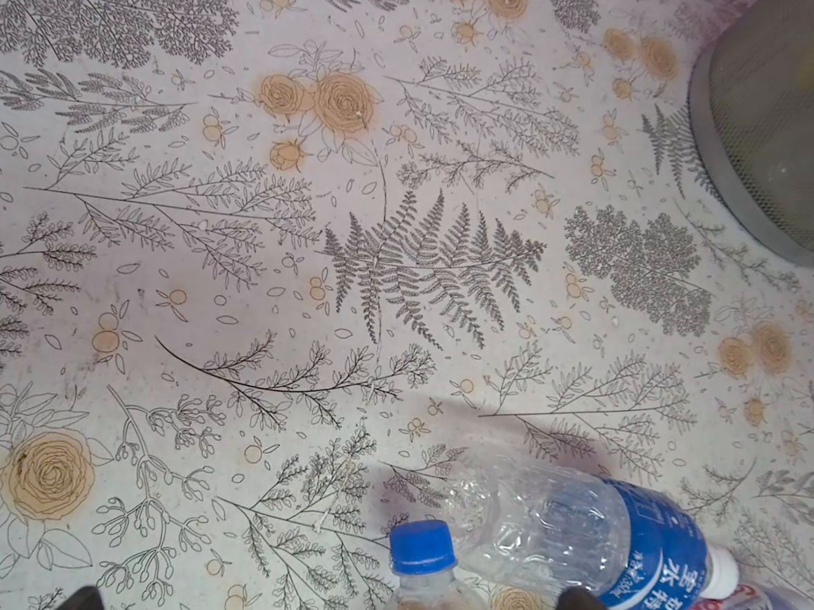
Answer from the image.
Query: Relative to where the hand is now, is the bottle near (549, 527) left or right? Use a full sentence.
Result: With respect to the fingers, the bottle near (549, 527) is located on the right.
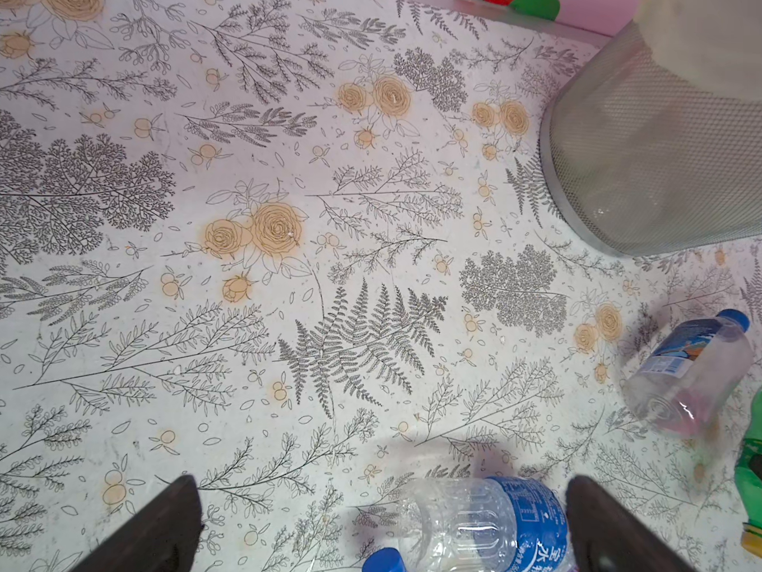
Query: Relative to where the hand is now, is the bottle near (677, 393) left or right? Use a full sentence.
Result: With respect to the fingers, the bottle near (677, 393) is located on the right.
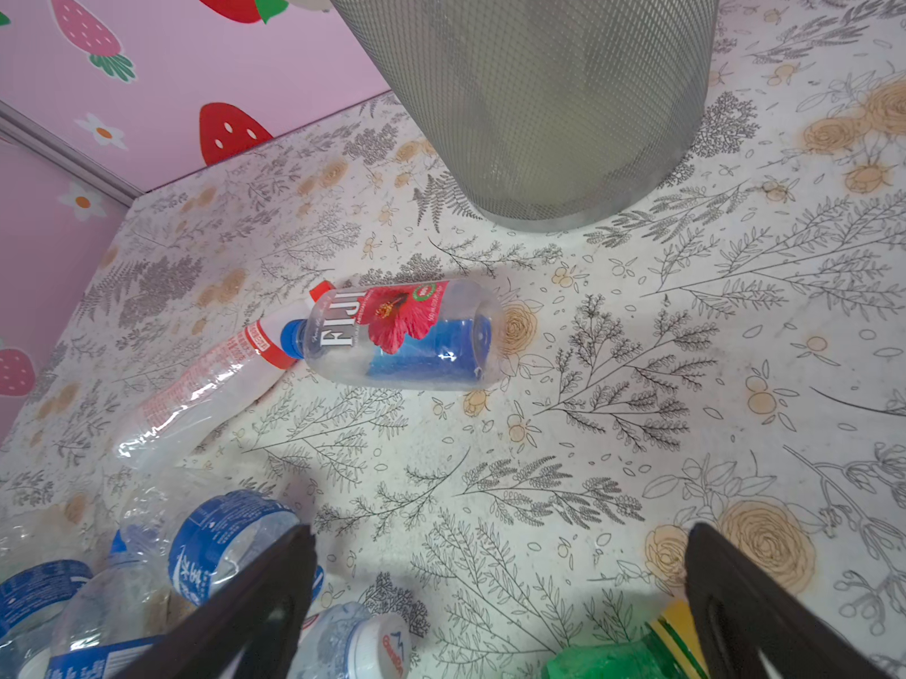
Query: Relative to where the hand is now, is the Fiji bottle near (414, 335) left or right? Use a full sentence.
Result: With respect to the fingers, the Fiji bottle near (414, 335) is located on the left.
